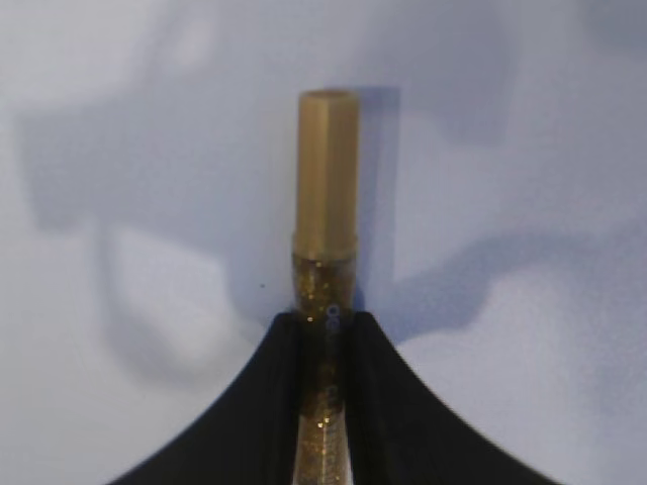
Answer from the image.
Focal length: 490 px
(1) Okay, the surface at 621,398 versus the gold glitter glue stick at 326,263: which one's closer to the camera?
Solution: It looks like the gold glitter glue stick at 326,263 is nearer.
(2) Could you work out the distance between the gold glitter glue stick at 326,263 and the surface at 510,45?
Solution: The distance is about 5.5 cm.
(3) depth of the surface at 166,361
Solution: Roughly 13.1 cm from the viewpoint.
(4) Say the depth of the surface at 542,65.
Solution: Maybe 9.5 cm.
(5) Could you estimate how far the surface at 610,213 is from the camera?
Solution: Roughly 10.5 cm from the viewpoint.
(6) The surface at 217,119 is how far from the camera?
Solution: Somewhere near 10.4 cm.
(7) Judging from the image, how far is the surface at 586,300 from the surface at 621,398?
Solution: Roughly 3.1 cm in a straight line.
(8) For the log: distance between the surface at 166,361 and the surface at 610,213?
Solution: They're about 11.2 cm apart.
